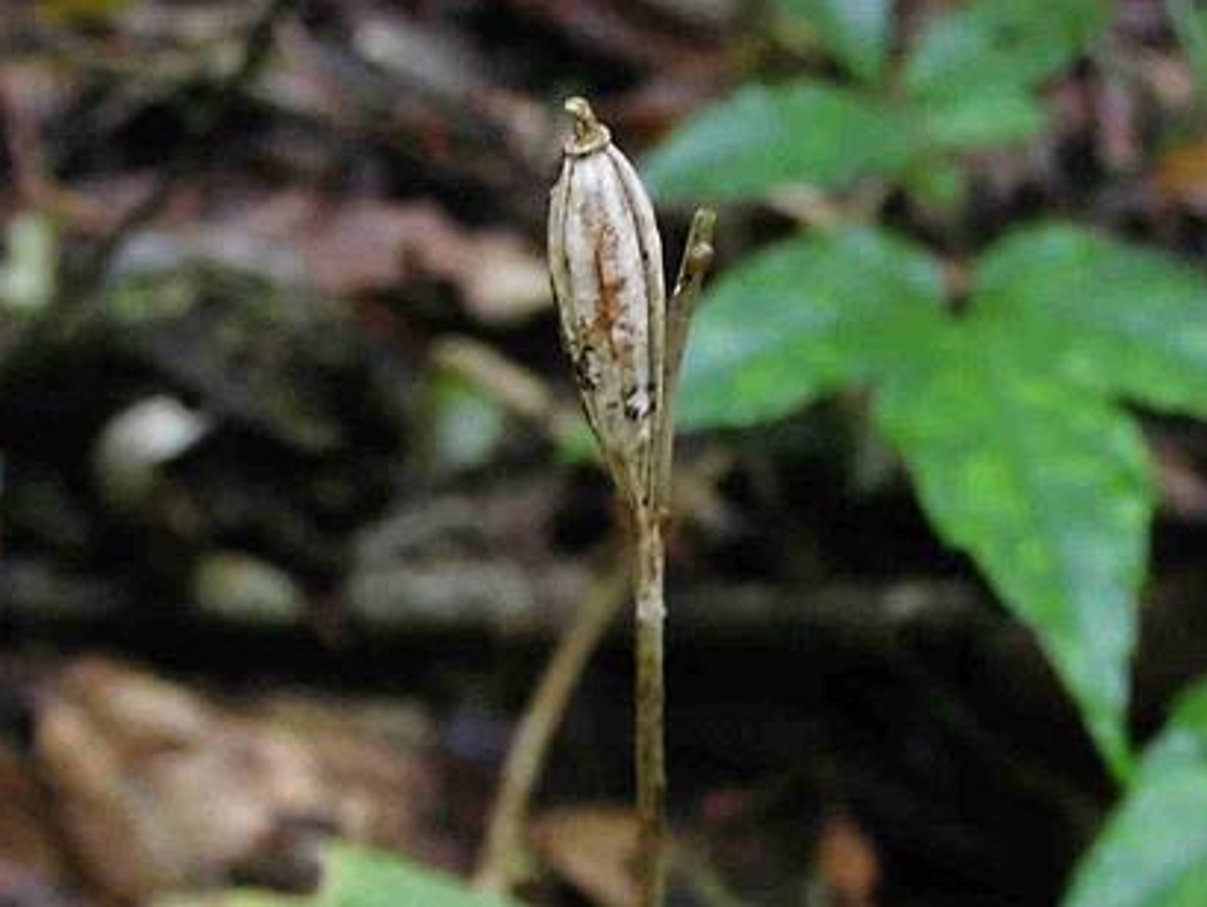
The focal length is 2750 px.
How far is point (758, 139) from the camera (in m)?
0.274
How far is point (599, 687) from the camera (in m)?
0.299
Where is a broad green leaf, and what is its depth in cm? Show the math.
Pixel: (1031, 499)
Endpoints: (943, 328), (1126, 770)
Span in the image = √((1126 - 943)² + (770 - 328)²) = 478 px
Real span ≈ 4.0 cm
Depth = focal length · real span / span in the image = 2750 · 4.0 / 478 = 23.0 cm
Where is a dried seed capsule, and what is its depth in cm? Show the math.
Pixel: (610, 298)
Endpoints: (584, 101), (637, 505)
Span in the image = √((637 - 584)² + (505 - 101)²) = 407 px
Real span ≈ 2.5 cm
Depth = focal length · real span / span in the image = 2750 · 2.5 / 407 = 16.9 cm
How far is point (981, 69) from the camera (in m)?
0.293
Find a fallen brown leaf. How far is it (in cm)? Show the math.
Pixel: (216, 778)
Endpoints: (42, 761), (431, 799)
Span in the image = √((431 - 42)² + (799 - 761)²) = 391 px
Real span ≈ 4.0 cm
Depth = focal length · real span / span in the image = 2750 · 4.0 / 391 = 28.1 cm
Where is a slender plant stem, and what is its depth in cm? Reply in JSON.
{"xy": [655, 643], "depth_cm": 17.7}
